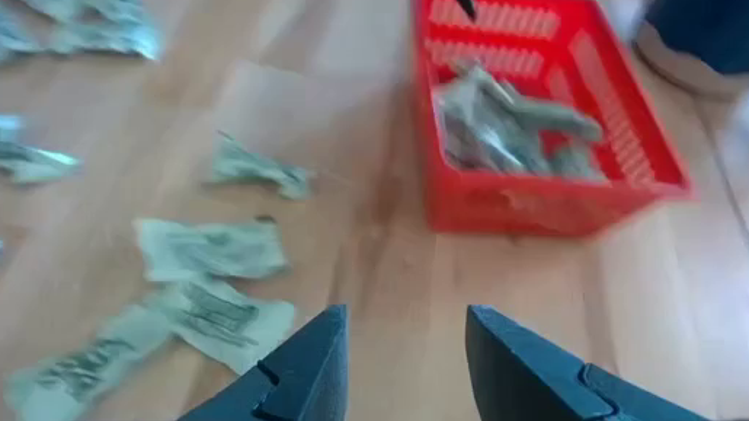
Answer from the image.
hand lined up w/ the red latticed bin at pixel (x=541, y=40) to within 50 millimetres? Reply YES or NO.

NO

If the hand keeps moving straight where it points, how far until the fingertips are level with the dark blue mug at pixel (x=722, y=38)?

238 millimetres

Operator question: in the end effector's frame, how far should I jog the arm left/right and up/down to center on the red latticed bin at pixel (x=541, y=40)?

94 millimetres right and 75 millimetres up

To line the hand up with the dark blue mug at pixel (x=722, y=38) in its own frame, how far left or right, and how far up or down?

216 millimetres right and 77 millimetres up

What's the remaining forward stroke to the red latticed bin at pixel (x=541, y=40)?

222 millimetres

